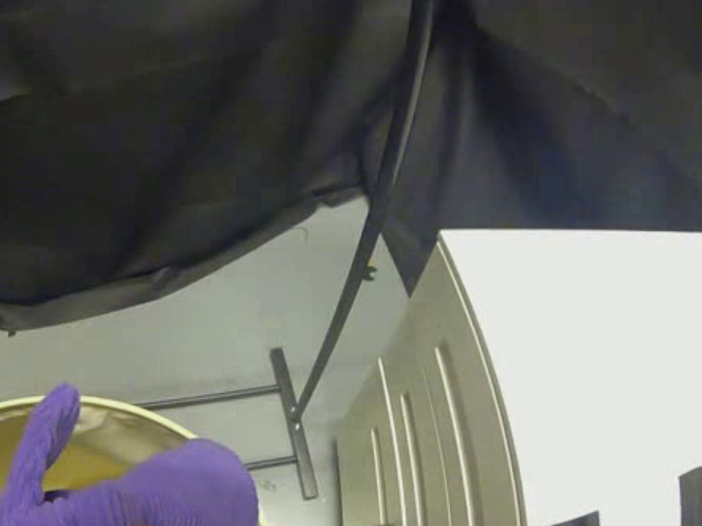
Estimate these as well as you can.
Between the spot at pixel (232, 409) and the spot at pixel (414, 461), the nearer to the camera turns out to be the spot at pixel (414, 461).
The depth of the spot at pixel (300, 203) is 1200 mm.
The depth at the spot at pixel (347, 373) is 1169 mm.
The spot at pixel (499, 412) is at a depth of 410 mm.
The depth of the spot at pixel (292, 319) is 1222 mm.
Going straight from the spot at pixel (414, 461) to the spot at pixel (347, 373) covers 601 mm.
Measured in 3D, the distance from the spot at pixel (415, 160) to the spot at pixel (292, 319) is 546 mm.
